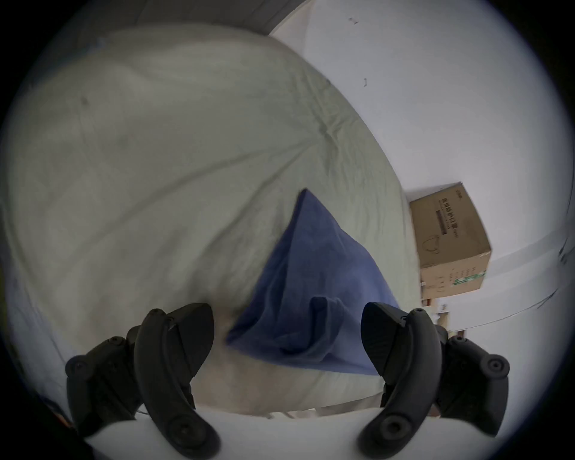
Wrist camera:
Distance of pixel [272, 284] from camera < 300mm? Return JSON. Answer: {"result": true}
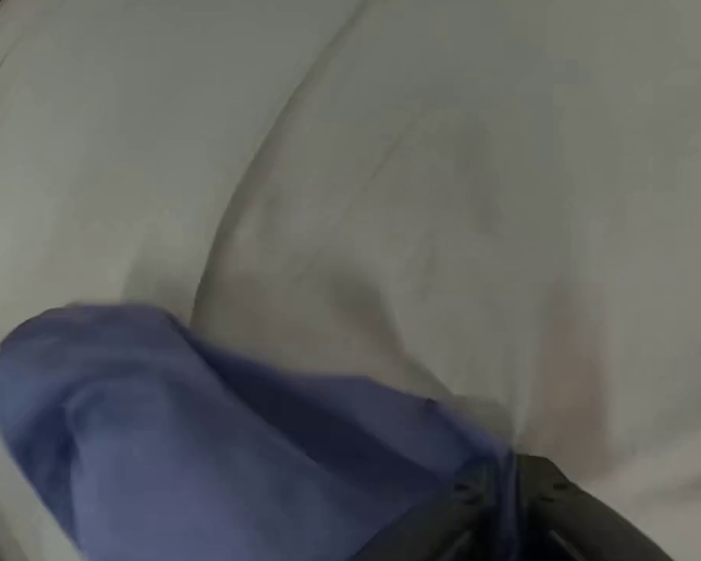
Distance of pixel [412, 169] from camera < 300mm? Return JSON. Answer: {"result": true}
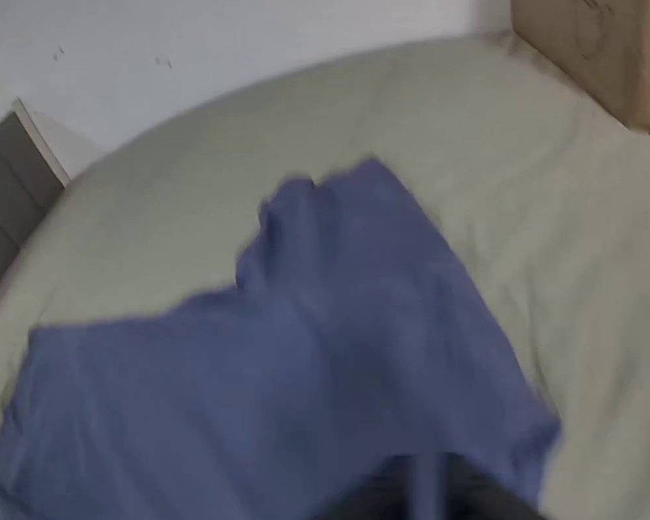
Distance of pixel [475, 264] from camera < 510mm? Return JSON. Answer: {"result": true}
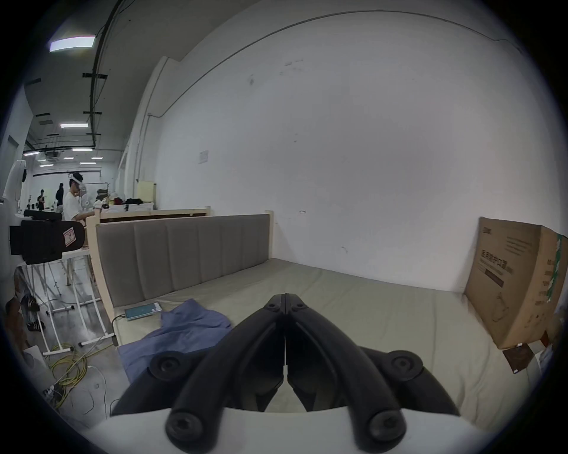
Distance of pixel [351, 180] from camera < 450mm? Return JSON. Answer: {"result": false}
